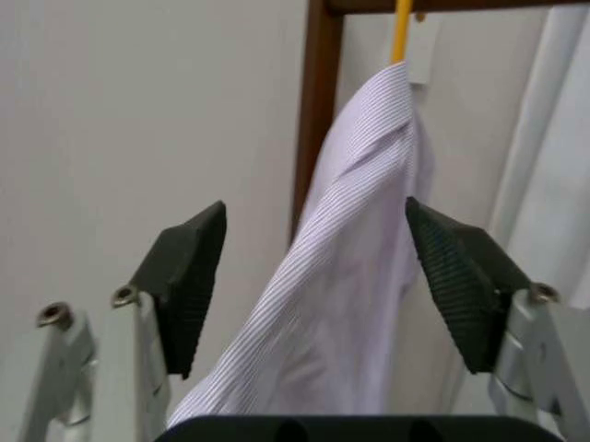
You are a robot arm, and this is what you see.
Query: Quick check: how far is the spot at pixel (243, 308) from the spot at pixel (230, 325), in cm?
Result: ~3.6 cm
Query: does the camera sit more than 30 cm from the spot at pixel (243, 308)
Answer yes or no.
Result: yes
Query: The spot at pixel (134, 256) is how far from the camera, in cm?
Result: ~44.5 cm
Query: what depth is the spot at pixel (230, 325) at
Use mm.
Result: ~521 mm
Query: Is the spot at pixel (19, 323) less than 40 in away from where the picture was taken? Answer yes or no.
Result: yes
